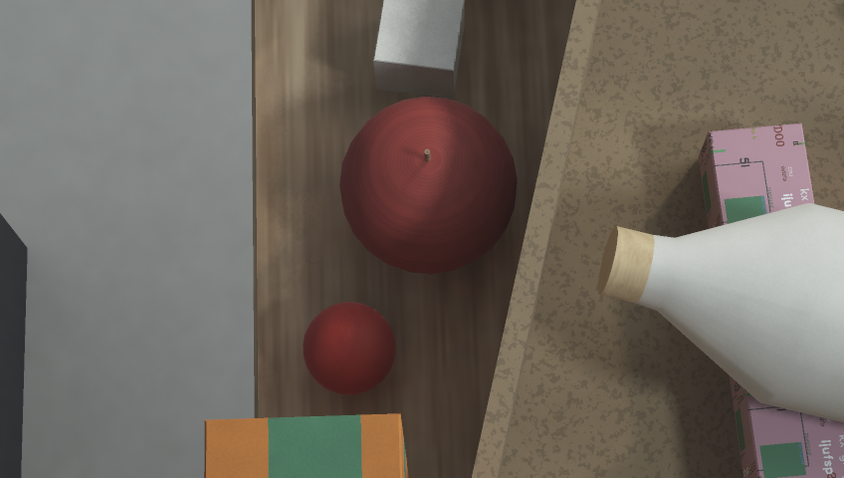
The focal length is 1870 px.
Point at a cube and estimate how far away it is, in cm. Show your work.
Position in the image: (419, 46)
Opposite edges: (377, 39), (460, 50)
Size in the image = sqrt((460 - 377)**2 + (50 - 39)**2) = 84 px
True size ~ 4.0 cm
Depth = focal length * true size / size in the image = 1870 * 4.0 / 84 = 89.0 cm
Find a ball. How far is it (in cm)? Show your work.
Position in the image: (348, 348)
Opposite edges: (303, 348), (394, 348)
Size in the image = 394 - 303 = 91 px
True size ~ 4.2 cm
Depth = focal length * true size / size in the image = 1870 * 4.2 / 91 = 86.3 cm
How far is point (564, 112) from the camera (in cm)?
78.7
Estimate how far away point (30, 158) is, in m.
1.882
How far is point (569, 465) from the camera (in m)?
0.862
